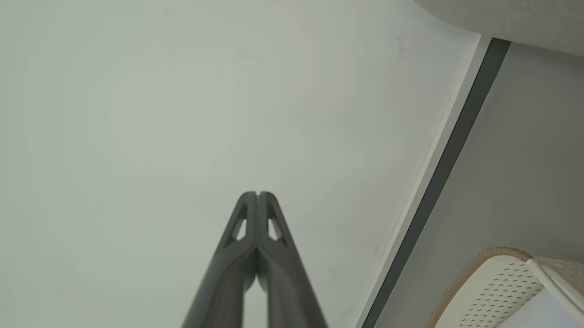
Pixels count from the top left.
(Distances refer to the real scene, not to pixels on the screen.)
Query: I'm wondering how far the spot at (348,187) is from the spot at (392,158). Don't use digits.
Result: Eleven centimetres
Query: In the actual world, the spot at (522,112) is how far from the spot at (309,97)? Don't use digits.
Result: Thirty-seven centimetres
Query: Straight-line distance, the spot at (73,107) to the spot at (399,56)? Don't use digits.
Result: Sixty centimetres
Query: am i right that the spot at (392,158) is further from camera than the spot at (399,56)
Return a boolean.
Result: True
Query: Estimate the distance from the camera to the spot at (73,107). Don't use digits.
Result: Fifty-two centimetres
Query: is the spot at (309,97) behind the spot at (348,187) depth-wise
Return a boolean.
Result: False
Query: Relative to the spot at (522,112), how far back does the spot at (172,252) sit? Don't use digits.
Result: Fifteen centimetres
